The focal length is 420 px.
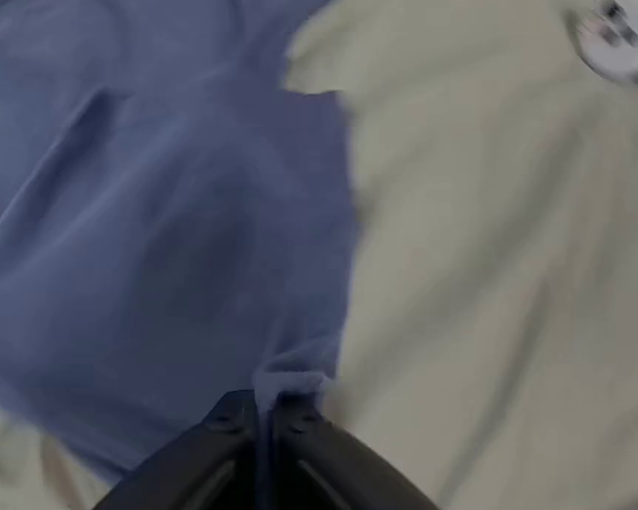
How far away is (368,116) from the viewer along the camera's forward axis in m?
0.223

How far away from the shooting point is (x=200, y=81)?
237mm

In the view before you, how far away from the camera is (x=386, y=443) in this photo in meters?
0.160

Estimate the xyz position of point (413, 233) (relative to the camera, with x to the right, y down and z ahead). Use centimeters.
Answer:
(4.4, -0.9, 19.2)

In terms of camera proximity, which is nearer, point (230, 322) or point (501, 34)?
point (230, 322)

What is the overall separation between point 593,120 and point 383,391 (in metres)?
0.206

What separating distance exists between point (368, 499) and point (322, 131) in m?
0.191

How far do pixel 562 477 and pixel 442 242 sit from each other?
12.1 centimetres

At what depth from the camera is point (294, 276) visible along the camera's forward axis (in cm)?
18.9

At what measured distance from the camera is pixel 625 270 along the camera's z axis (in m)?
0.180

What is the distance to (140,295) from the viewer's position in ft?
0.620

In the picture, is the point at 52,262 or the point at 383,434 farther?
the point at 52,262

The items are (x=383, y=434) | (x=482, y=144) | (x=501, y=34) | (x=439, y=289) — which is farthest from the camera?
(x=501, y=34)

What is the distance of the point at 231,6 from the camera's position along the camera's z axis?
0.259 m

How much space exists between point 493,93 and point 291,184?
137 millimetres

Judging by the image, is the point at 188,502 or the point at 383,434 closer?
the point at 188,502

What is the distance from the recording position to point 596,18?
23.5 centimetres

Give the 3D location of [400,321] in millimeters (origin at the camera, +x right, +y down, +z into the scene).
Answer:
(35, 28, 177)

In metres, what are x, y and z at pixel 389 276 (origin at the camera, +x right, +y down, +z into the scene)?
(0.031, 0.010, 0.185)

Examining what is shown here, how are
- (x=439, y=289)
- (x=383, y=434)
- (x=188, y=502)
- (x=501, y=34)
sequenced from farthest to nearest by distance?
(x=501, y=34), (x=439, y=289), (x=383, y=434), (x=188, y=502)

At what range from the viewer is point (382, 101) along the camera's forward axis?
228mm

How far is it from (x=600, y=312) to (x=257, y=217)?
0.173 meters

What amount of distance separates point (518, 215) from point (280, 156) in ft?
0.410
